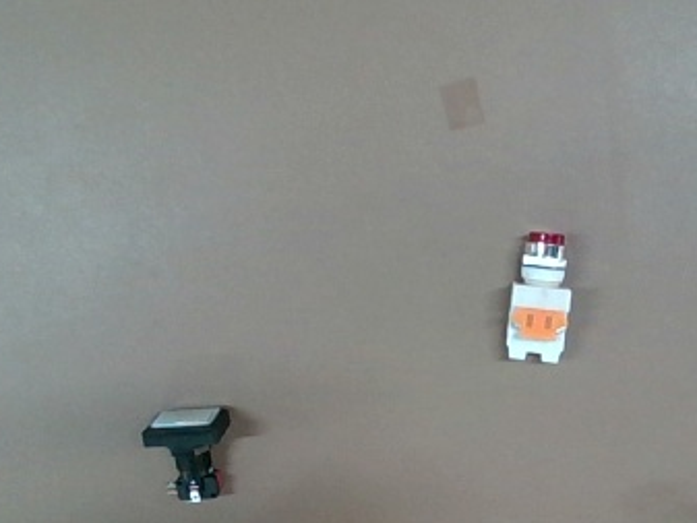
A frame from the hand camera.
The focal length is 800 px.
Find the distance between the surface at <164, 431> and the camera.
534 millimetres

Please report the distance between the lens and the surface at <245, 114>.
546 millimetres

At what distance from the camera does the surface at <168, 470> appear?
567 millimetres

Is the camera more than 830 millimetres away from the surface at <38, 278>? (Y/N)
N

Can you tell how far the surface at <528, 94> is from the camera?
518 millimetres

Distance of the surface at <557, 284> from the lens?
505 millimetres

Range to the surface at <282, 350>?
550 millimetres

